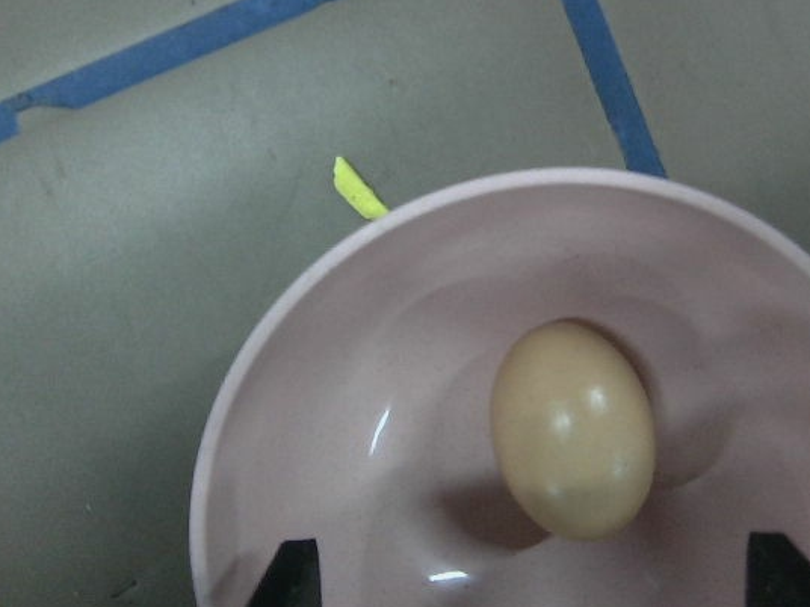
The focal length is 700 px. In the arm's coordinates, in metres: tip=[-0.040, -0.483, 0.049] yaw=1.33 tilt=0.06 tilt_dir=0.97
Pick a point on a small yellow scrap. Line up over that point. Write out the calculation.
Small yellow scrap: pixel (354, 189)
Spot straight below the gripper: (516, 513)
Gap right in the picture ≈ -0.043 m
Gap up in the picture ≈ 0.085 m
Picture right, in the arm's axes = (cos(yaw), sin(yaw)) = (cos(1.33), sin(1.33)) = (0.238, 0.971)
Picture up, in the arm's axes = (-sin(yaw), cos(yaw)) = (-0.971, 0.238)
Move = gap right × picture right + gap up × picture up = -0.043 × (0.238, 0.971) + 0.085 × (-0.971, 0.238) = (-0.093, -0.022) m
Target = tip + move = (-0.040, -0.483) + (-0.093, -0.022) = (-0.133, -0.505) m
Length of the move = √((-0.093)² + (-0.022)²) = 0.096 m
Lined up before the move (within 0.02 m)? 0.096 ≥ 0.02, so no
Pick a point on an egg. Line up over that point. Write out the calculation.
Egg: pixel (571, 426)
Spot straight below the gripper: (516, 513)
Gap right in the picture ≈ 0.013 m
Gap up in the picture ≈ 0.025 m
Picture right, in the arm's axes = (cos(yaw), sin(yaw)) = (cos(1.33), sin(1.33)) = (0.238, 0.971)
Picture up, in the arm's axes = (-sin(yaw), cos(yaw)) = (-0.971, 0.238)
Move = gap right × picture right + gap up × picture up = 0.013 × (0.238, 0.971) + 0.025 × (-0.971, 0.238) = (-0.021, 0.019) m
Target = tip + move = (-0.040, -0.483) + (-0.021, 0.019) = (-0.061, -0.464) m
Length of the move = √((-0.021)² + 0.019²) = 0.028 m
Lined up before the move (within 0.02 m)? 0.028 ≥ 0.02, so no
